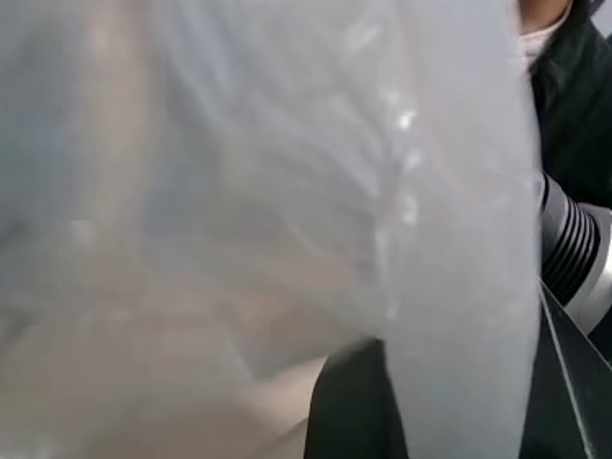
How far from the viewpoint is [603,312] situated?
0.199m

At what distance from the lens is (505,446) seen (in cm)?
6.2

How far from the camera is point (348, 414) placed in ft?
0.203

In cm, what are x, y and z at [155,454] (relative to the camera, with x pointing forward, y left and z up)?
(15.2, 3.3, -5.1)

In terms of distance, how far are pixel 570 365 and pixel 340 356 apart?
2.3cm

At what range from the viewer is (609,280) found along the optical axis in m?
0.203

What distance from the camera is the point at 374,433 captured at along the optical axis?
61 mm

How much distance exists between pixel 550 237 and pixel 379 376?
18.2cm

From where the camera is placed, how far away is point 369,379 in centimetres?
6.4

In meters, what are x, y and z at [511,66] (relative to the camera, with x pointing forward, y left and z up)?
(0.074, -0.024, 0.019)

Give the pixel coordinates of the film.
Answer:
(465, 456)

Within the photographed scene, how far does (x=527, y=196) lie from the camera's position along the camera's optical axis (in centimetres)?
6.6

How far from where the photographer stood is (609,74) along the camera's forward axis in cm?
82.6
